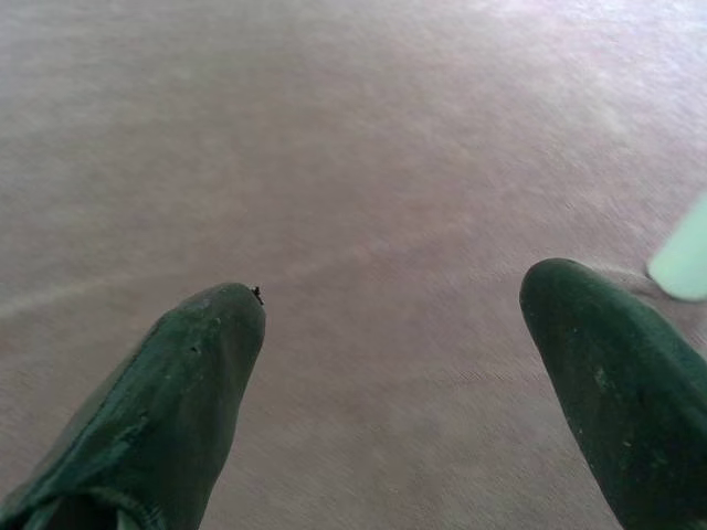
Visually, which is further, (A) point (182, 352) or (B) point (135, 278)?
(B) point (135, 278)

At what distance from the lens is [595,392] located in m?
0.071

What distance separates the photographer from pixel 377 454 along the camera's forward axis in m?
0.173

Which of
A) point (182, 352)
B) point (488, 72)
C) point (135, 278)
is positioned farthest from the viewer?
point (488, 72)

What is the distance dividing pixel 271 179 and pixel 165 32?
22.2cm

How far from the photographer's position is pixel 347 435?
17.7 centimetres

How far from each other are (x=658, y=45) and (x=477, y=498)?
0.422m

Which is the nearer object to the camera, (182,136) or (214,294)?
(214,294)

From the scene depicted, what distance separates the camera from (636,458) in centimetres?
6.4

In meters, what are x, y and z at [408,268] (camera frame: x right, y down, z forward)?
(0.027, 0.002, 0.237)

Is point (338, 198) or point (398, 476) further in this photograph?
point (338, 198)

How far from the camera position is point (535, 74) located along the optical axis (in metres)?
0.358

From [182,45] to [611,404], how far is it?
0.414 metres

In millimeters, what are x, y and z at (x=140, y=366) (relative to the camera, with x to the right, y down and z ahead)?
(-31, 14, 64)

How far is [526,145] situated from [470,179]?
0.056m

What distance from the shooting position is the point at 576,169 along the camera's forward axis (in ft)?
0.936

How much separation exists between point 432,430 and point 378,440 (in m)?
0.022

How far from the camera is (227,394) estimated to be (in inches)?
3.06

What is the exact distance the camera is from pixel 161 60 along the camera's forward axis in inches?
14.24

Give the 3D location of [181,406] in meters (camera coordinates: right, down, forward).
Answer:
(-0.024, 0.020, 0.062)

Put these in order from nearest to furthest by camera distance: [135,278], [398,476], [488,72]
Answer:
1. [398,476]
2. [135,278]
3. [488,72]

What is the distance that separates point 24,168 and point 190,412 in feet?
0.967

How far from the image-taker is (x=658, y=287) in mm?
223
